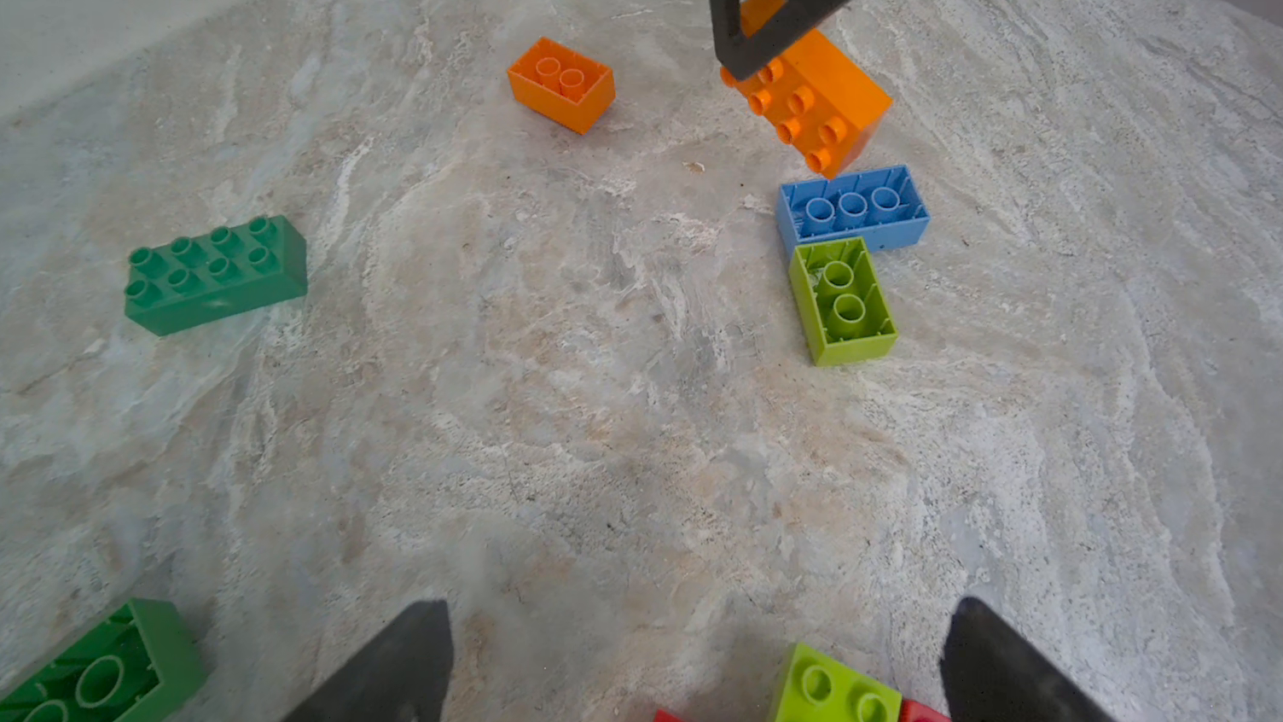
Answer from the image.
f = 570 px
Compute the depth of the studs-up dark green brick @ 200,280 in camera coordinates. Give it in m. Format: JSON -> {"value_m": 0.247}
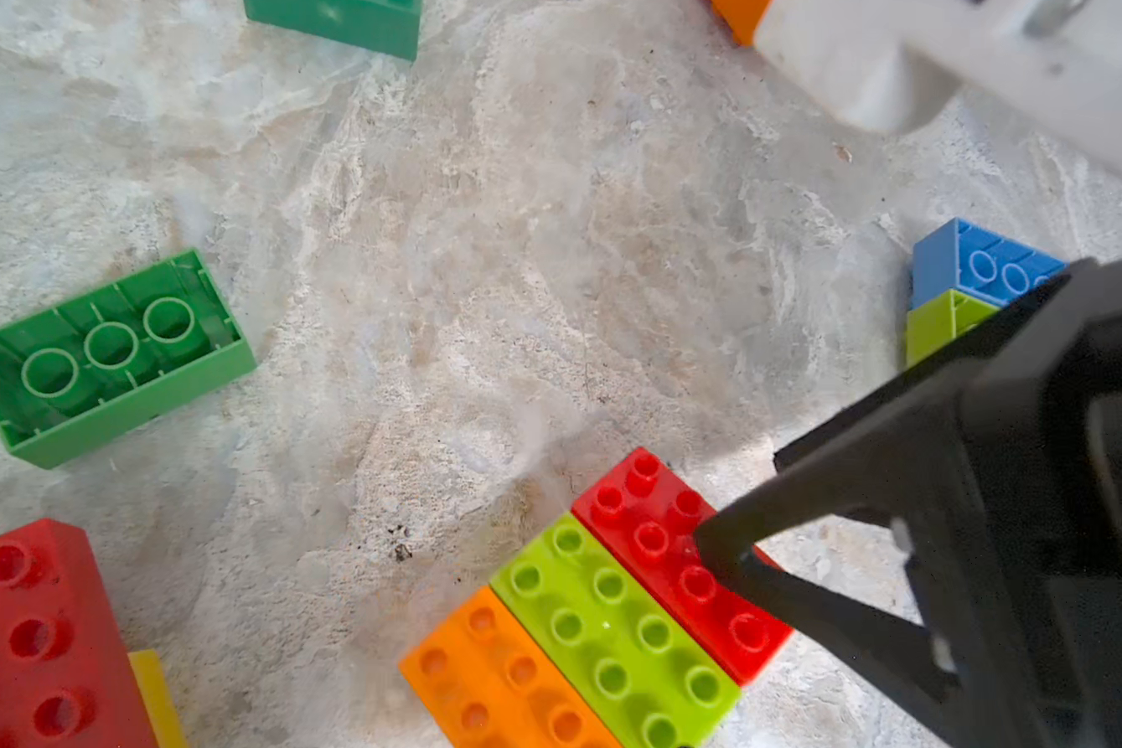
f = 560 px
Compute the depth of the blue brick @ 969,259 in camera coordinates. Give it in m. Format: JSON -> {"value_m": 0.222}
